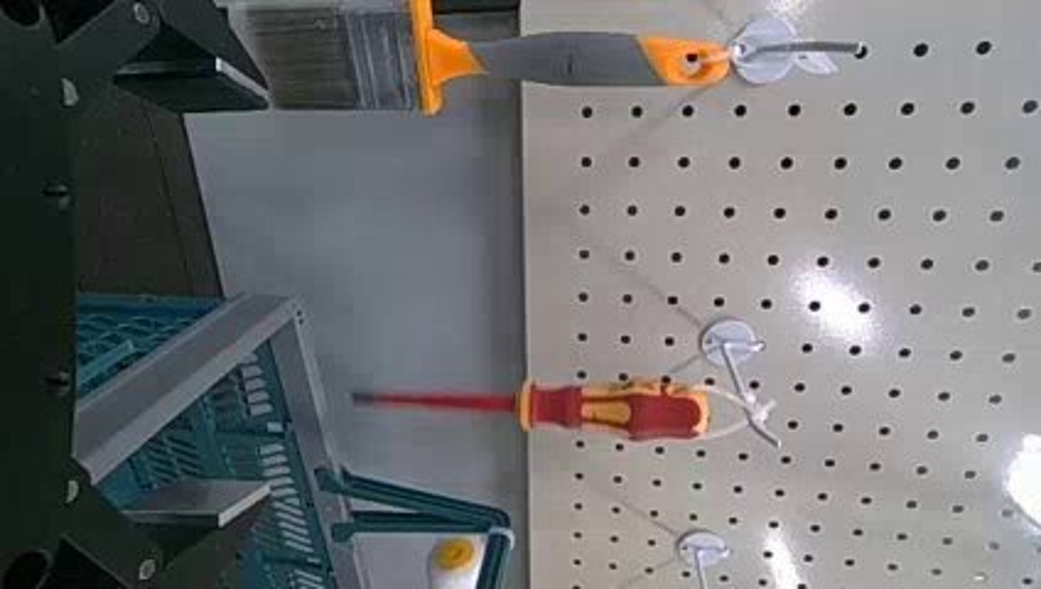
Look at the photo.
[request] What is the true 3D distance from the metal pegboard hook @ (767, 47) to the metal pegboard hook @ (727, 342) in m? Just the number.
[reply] 0.174
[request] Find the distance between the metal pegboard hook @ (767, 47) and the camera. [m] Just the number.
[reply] 0.280
